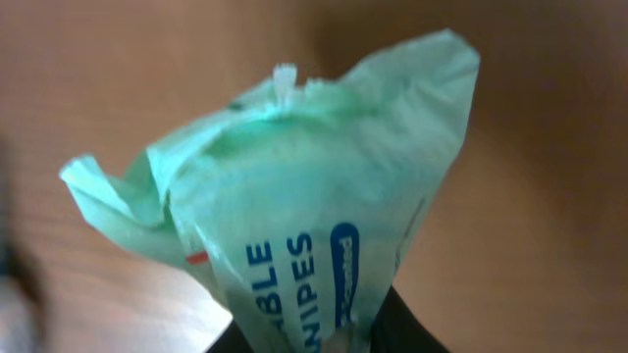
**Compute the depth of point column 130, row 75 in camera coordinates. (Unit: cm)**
Point column 130, row 75 appears at a camera distance of 16.2 centimeters.

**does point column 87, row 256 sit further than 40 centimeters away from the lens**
no

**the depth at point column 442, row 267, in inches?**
Measured from the camera, point column 442, row 267 is 7.0 inches away.

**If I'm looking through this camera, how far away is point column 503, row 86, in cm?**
The distance from the camera to point column 503, row 86 is 16.8 centimeters.

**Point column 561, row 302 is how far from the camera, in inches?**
The depth of point column 561, row 302 is 7.2 inches.

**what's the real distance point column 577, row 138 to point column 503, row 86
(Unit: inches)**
Measured in 3D, the distance from point column 577, row 138 to point column 503, row 86 is 2.0 inches.

